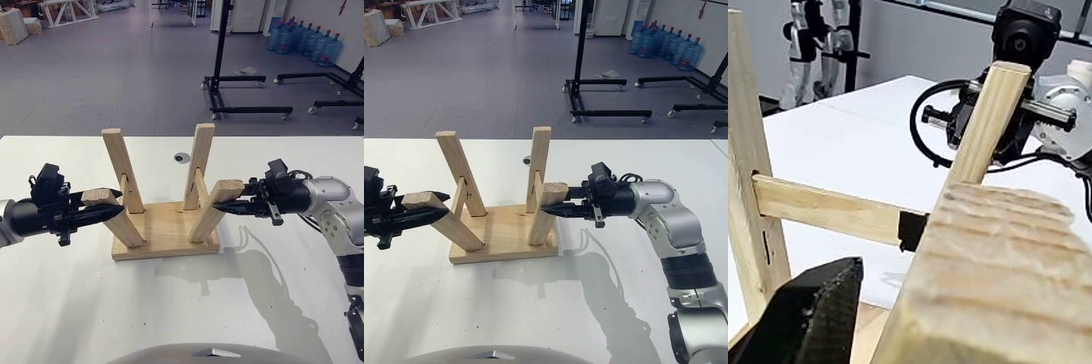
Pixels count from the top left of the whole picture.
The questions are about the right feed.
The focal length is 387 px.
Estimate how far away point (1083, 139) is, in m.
0.36
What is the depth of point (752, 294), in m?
0.25
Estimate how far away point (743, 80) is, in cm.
20.5
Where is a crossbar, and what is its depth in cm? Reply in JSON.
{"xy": [828, 209], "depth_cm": 22.2}
